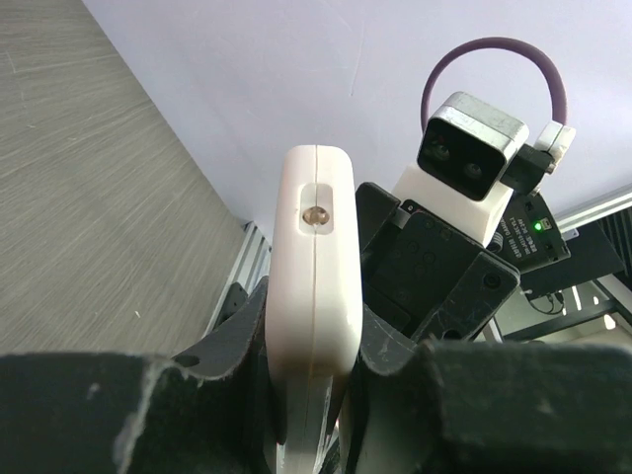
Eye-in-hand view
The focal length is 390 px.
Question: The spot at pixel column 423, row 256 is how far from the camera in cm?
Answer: 20.6

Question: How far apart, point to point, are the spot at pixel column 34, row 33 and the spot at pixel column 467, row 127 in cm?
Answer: 55.2

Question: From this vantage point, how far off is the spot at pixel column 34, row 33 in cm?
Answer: 47.5

